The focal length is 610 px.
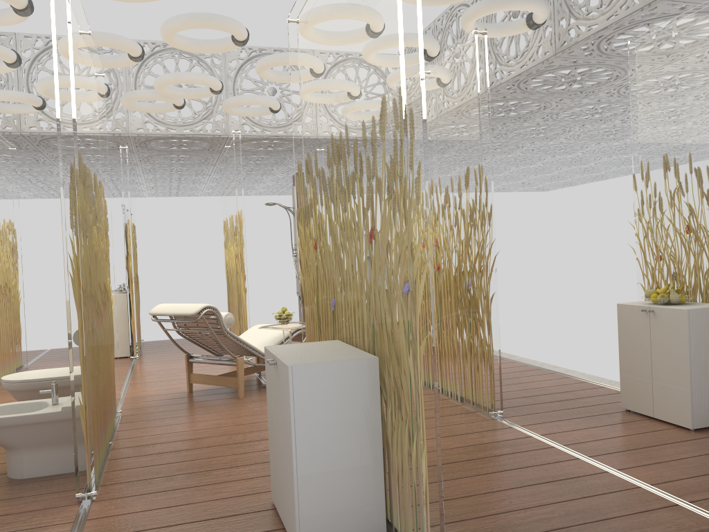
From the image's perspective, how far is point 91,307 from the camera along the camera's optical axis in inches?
124

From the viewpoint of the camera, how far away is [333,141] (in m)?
2.90

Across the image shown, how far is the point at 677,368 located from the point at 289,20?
3.14 m

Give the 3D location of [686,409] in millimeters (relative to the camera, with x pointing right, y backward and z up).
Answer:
(1975, -3652, -850)

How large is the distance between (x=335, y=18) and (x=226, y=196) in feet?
17.7

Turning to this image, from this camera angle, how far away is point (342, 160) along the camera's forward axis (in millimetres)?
2775

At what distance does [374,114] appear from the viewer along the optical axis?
2335 mm

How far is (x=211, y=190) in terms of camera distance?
14015mm

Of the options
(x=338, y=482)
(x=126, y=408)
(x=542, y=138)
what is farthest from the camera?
(x=542, y=138)

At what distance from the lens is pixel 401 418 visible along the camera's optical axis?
87.2 inches

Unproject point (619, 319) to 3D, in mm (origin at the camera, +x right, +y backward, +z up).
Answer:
(1795, -4162, -364)

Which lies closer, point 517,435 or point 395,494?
point 395,494

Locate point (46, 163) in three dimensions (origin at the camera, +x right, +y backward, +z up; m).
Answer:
(-4.79, -9.53, 1.60)

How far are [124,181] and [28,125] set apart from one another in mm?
1278

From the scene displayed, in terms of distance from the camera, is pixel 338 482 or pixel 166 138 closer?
pixel 338 482

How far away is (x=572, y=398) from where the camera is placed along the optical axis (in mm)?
4562

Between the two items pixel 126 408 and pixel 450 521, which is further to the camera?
pixel 126 408

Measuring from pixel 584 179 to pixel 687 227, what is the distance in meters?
11.8

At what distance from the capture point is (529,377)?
5.37 metres

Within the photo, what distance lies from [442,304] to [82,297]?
2.69 m

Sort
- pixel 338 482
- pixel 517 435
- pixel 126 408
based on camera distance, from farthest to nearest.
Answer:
pixel 126 408 > pixel 517 435 > pixel 338 482

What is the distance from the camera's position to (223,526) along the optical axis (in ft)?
8.59

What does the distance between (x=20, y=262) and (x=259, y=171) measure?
503 cm
